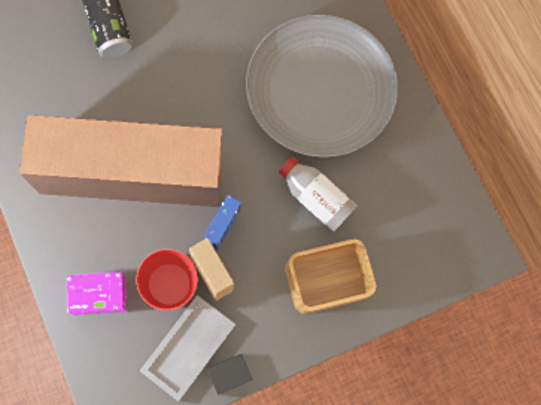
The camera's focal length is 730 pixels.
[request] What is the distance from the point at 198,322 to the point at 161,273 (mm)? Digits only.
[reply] 87
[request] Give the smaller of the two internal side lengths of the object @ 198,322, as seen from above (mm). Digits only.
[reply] 51
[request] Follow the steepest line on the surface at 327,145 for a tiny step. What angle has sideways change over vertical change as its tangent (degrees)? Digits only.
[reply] 61
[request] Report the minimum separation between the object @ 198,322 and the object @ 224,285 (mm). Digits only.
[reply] 10
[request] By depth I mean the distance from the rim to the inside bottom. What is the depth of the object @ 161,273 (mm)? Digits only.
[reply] 56
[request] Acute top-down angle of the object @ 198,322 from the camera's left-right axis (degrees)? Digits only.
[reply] 54
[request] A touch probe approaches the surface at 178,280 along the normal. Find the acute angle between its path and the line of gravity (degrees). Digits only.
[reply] 1
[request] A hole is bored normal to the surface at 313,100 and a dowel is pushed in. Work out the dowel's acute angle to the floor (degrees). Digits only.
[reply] 90
